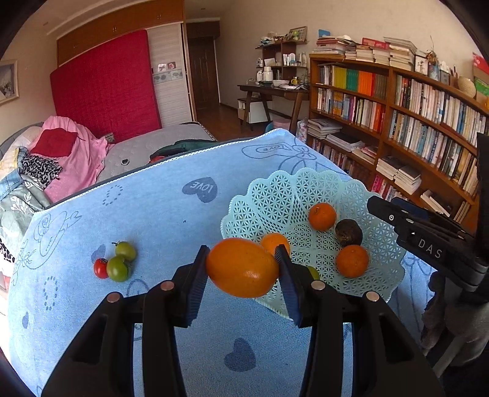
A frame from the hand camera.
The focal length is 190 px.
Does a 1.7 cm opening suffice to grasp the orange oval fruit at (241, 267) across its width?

No

